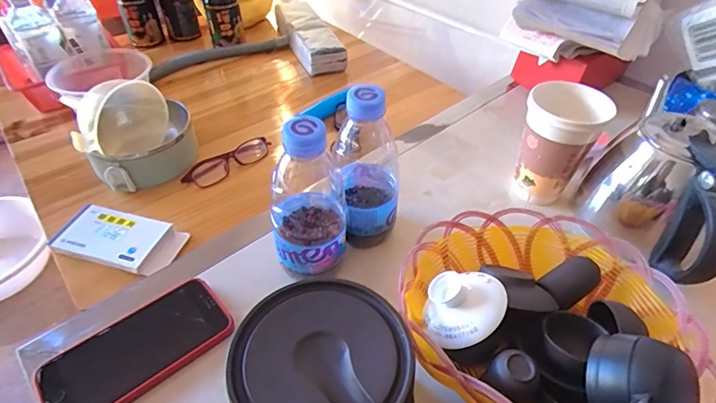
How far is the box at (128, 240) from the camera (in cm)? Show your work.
Edge pixels: (64, 226), (177, 255)
Real span ≈ 14.0 cm
Span in the image = √((177 - 64)² + (255 - 226)²) = 117 px
Focal length ≈ 430 px
Depth = focal length · real span / span in the image = 430 · 14.0 / 117 = 51.5 cm
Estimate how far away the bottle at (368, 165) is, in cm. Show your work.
Edge pixels: (353, 86), (381, 242)
Real span ≈ 14.6 cm
Span in the image = √((381 - 353)² + (242 - 86)²) = 158 px
Depth = focal length · real span / span in the image = 430 · 14.6 / 158 = 39.7 cm
